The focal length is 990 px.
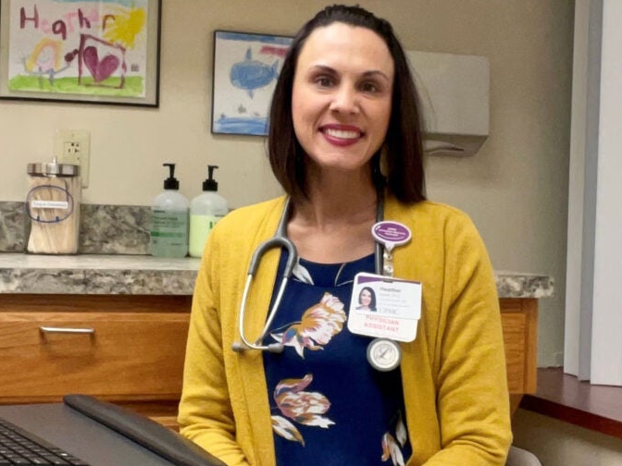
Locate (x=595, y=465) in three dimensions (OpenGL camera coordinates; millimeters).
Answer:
(590, -484, -2089)

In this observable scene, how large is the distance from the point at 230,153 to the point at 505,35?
85cm

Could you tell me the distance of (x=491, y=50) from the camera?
2.74m

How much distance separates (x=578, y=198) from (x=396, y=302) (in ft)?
3.82

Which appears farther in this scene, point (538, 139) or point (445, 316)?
point (538, 139)

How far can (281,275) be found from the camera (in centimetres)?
164

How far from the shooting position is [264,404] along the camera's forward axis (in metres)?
1.59

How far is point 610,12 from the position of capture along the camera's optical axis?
2408 mm

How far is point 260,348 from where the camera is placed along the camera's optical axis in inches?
61.8

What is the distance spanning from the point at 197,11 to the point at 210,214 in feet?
1.71

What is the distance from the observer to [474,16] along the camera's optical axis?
2.72m

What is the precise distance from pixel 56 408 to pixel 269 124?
0.69 meters

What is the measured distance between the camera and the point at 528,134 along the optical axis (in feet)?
9.08

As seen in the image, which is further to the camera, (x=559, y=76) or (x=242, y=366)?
(x=559, y=76)

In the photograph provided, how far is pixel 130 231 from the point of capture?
7.87 ft

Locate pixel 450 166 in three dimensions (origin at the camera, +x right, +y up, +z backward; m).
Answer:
(0.37, 0.18, -2.70)

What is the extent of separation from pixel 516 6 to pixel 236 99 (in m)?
0.84

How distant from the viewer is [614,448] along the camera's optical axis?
2.04 meters

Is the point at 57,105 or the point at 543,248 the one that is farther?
the point at 543,248

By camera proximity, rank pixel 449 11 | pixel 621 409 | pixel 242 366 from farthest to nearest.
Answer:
pixel 449 11, pixel 621 409, pixel 242 366

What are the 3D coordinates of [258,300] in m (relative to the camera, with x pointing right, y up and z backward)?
(-0.09, -0.11, -1.63)

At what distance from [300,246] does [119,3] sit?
102cm

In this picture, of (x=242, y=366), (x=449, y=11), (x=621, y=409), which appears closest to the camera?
(x=242, y=366)
